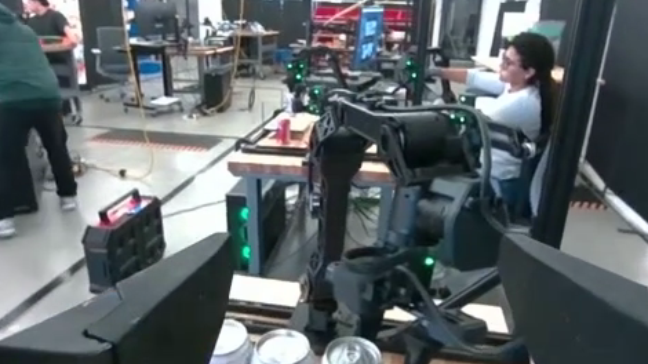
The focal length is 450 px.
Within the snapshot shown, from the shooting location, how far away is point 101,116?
5.882m

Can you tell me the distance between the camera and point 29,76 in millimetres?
2974

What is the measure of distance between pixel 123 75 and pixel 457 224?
6.224m

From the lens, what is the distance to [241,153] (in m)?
2.005

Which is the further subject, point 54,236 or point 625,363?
point 54,236

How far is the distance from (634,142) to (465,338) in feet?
12.496

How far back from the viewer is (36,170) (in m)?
3.450

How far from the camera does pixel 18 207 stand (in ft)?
10.976

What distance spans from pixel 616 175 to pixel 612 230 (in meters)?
0.639

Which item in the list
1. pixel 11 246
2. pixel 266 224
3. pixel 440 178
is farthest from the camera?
pixel 11 246

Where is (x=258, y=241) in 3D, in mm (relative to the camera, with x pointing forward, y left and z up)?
(2115, 307, -282)

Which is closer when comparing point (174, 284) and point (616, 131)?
point (174, 284)

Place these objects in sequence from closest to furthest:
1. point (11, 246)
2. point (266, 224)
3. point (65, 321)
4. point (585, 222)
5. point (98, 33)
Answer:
point (65, 321) < point (266, 224) < point (11, 246) < point (585, 222) < point (98, 33)

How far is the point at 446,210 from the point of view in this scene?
387 millimetres

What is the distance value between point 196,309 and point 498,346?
2.835 feet

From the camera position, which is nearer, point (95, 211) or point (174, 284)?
point (174, 284)

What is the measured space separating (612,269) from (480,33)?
2984 mm

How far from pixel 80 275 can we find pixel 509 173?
2.386 meters

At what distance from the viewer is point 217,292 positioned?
0.095 metres

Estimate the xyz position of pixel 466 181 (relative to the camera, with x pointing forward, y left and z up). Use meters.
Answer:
(0.385, -0.124, 0.001)

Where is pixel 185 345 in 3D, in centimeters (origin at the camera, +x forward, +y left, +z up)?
(8.1, 2.5, -3.0)

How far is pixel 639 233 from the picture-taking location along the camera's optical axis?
3178 mm

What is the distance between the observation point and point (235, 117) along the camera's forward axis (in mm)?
5934
